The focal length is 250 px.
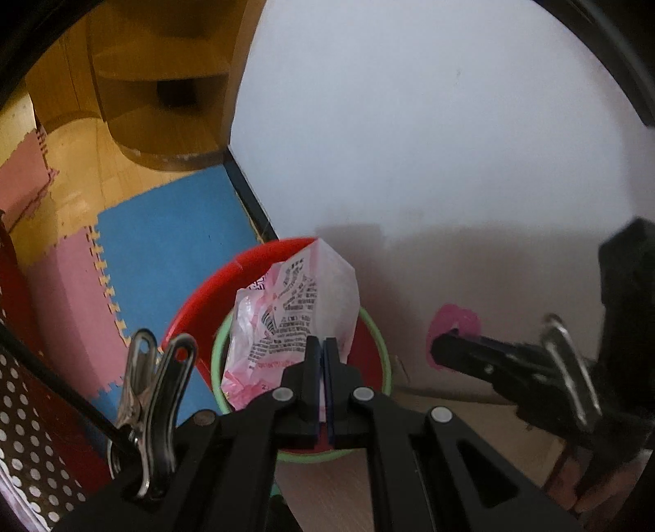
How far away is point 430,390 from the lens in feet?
1.579

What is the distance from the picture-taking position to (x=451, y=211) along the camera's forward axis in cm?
28.2

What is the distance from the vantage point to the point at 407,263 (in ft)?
1.282

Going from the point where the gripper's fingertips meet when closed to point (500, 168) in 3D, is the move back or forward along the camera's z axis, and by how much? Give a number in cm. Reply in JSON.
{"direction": "forward", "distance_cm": 7.0}

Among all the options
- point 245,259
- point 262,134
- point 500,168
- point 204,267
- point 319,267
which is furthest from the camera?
point 204,267

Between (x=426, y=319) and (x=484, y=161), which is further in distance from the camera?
(x=426, y=319)

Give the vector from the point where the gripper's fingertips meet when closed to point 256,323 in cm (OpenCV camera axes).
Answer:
(-3.8, -0.7, 2.2)

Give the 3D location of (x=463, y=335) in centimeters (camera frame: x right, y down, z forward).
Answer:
(7.9, 3.1, 11.9)

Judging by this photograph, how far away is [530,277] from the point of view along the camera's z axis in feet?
0.727

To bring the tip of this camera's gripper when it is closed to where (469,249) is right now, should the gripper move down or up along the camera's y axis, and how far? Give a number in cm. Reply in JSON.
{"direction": "up", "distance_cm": 7.3}

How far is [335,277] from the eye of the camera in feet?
0.456

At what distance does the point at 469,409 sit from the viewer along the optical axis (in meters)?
0.349

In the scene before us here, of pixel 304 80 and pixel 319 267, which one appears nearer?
pixel 319 267

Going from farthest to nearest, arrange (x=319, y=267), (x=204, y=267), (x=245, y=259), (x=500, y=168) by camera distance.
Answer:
(x=204, y=267), (x=245, y=259), (x=500, y=168), (x=319, y=267)

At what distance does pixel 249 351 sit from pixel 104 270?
82.1cm

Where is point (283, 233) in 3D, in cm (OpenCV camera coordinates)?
(-10.0, -13.3, 71.1)

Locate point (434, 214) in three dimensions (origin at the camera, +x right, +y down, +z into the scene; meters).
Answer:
(0.157, -0.087, 0.308)

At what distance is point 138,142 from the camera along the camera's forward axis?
0.629 meters

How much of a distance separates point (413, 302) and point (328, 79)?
0.410 m

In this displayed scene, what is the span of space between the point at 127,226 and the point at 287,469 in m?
0.875

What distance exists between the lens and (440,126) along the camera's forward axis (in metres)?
0.233

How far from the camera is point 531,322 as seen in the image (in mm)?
237

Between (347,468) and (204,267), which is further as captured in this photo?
(204,267)

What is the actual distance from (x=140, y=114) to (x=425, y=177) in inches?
40.84

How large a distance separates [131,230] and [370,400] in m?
0.914

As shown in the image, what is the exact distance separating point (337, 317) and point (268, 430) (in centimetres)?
7.8

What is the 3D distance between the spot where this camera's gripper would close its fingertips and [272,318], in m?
0.033
